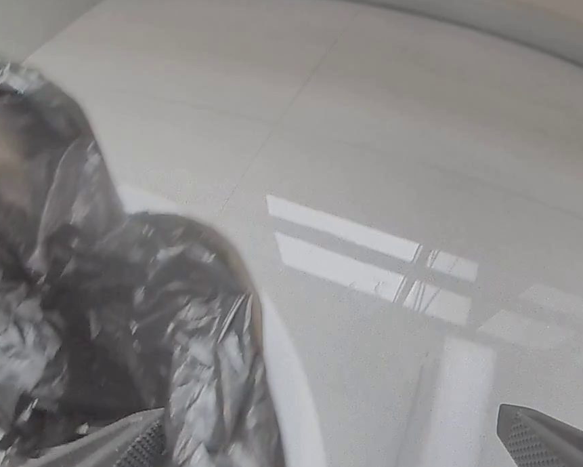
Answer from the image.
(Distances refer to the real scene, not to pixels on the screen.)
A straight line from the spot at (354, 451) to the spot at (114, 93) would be 0.682 meters long.
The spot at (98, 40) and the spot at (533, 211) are 0.965 meters apart.
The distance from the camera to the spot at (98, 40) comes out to 0.737 meters.
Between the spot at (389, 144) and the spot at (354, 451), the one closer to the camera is the spot at (354, 451).
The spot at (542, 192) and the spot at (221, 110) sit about 0.496 meters from each other.
